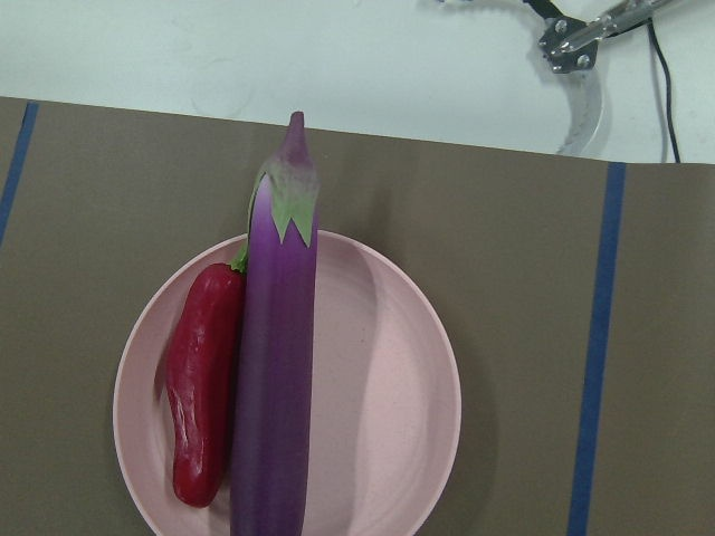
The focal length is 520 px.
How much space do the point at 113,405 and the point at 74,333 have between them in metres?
0.073

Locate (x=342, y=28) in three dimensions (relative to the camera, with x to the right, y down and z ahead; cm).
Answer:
(-1.4, -21.8, 46.7)

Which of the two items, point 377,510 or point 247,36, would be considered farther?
point 247,36

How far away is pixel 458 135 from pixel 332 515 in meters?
0.305

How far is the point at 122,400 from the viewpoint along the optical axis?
30.5 cm

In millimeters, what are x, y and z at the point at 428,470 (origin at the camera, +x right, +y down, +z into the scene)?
(39, 110, 286)

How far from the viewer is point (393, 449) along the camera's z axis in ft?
0.987

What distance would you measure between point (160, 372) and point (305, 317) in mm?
108

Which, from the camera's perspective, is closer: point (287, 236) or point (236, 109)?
point (287, 236)

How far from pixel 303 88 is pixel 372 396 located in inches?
11.32

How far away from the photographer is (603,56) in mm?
428

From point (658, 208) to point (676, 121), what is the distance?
154 millimetres

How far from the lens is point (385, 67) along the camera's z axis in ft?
1.491

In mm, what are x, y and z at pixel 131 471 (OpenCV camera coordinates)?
(-130, 116, 298)

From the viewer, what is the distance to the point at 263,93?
465 millimetres

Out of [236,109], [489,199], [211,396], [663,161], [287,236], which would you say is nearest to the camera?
[287,236]

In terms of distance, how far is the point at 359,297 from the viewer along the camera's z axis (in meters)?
0.317

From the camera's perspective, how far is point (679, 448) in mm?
283

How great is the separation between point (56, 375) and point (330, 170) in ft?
0.740

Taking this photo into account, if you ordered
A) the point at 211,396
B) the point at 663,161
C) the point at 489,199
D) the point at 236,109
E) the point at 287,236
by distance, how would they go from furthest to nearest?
the point at 236,109, the point at 663,161, the point at 489,199, the point at 211,396, the point at 287,236

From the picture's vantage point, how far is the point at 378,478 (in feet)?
0.983

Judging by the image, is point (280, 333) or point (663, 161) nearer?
point (280, 333)

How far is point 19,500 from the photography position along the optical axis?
12.97 inches
